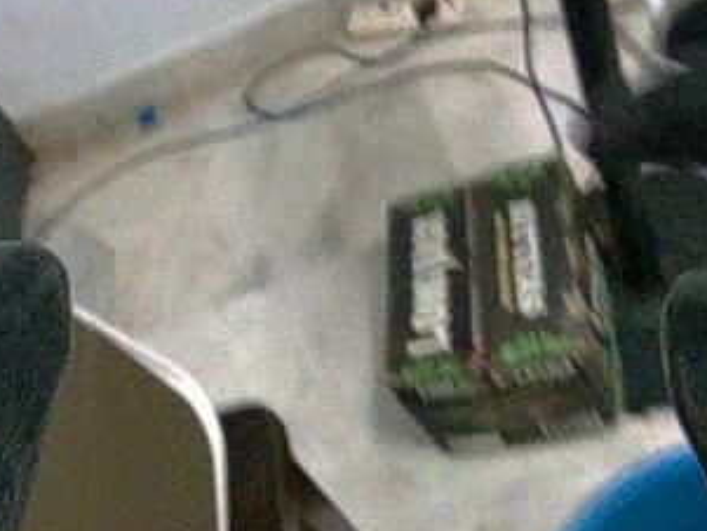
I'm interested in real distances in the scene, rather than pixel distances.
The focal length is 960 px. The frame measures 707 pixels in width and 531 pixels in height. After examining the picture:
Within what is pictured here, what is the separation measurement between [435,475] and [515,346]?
18.5 centimetres

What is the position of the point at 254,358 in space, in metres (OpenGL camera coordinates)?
(-0.115, -0.107, -1.103)

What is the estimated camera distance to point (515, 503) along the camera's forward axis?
2.974 ft

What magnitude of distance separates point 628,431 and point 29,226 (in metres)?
0.905

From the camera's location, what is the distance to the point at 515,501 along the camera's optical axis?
908 mm

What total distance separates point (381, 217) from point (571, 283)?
0.362 meters

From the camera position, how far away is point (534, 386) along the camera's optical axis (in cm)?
85.0

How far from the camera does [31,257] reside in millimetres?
94

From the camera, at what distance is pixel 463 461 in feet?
3.107

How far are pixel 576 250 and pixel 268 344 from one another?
0.392 m

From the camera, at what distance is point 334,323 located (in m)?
1.095

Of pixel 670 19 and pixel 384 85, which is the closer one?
pixel 670 19

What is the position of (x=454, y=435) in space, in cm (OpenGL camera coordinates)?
(9.5, -16.3, -92.9)

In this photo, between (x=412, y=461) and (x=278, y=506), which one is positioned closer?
(x=278, y=506)

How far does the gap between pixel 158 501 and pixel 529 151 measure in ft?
2.820

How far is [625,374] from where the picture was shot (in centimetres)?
92.2

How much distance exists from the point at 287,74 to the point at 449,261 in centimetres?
59.2

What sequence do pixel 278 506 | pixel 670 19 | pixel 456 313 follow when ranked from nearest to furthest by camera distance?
pixel 670 19, pixel 278 506, pixel 456 313

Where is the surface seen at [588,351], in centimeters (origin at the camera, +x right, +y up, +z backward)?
(19.8, -7.3, -82.7)

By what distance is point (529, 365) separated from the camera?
83.2 centimetres

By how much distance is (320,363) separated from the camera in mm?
1067

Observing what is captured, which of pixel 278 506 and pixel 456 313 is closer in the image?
pixel 278 506

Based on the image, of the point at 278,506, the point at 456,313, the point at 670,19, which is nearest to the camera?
the point at 670,19
